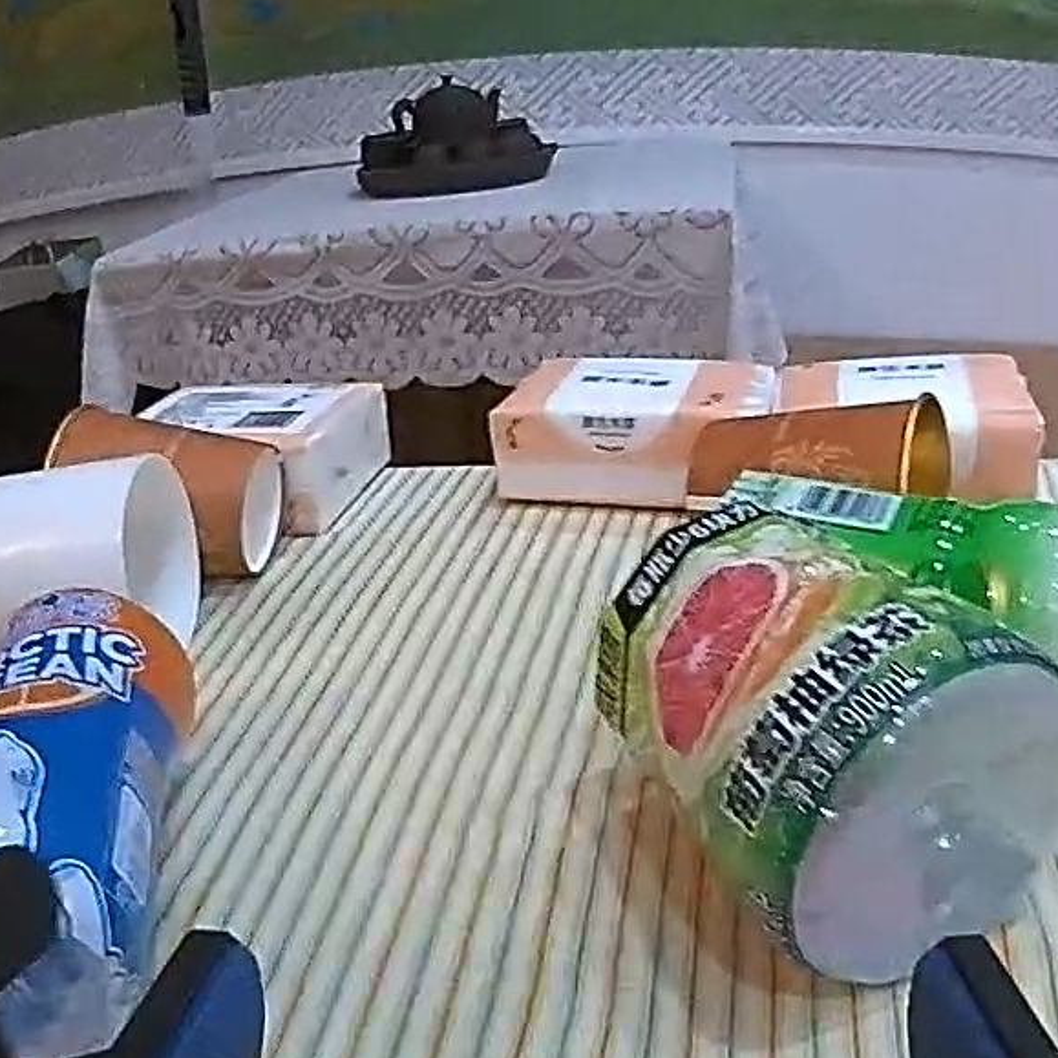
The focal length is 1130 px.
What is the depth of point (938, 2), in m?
1.49
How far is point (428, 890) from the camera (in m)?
0.29
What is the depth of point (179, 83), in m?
1.66
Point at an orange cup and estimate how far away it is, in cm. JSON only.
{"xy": [176, 485], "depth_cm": 39.9}
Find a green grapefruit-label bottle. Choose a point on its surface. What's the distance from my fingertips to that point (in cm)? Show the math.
Where the fingertips would meet: pixel (590, 964), depth ≈ 12.9 cm
Green grapefruit-label bottle: pixel (834, 722), depth ≈ 21.0 cm
Forward = object depth − fingertip depth = 21.0 − 12.9 = 8.1 cm
Right of the fingertips ≈ 4.7 cm
Down from the fingertips ≈ -2.3 cm
Distance = √(forward² + right² + down²) = √(8.1² + 4.7² + (-2.3)²) = 9.6 cm
